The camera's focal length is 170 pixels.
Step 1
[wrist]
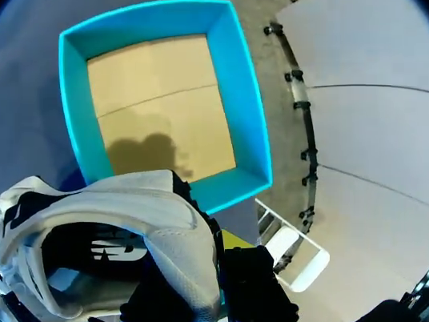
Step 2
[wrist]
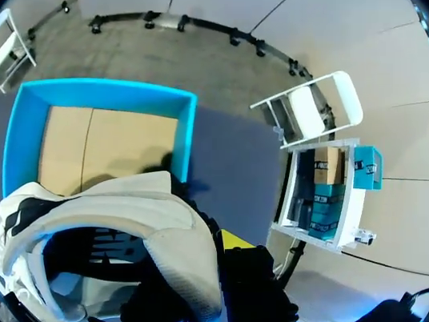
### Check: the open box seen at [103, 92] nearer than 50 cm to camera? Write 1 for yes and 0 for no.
1

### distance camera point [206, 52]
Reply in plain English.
Looks like 127.6 cm.

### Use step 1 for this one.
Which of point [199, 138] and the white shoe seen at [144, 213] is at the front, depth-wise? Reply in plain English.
The white shoe seen at [144, 213] is closer.

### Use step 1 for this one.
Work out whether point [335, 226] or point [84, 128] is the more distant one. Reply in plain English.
Point [335, 226].

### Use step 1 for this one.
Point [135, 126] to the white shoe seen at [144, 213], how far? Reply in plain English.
29.3 cm or so.

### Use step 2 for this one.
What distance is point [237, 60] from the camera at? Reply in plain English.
About 139.5 cm.

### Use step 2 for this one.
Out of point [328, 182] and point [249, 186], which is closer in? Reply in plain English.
Going with point [249, 186].

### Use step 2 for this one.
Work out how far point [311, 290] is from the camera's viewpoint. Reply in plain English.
109.5 cm from the camera.

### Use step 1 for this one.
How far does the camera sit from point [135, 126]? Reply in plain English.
Around 32.3 cm.

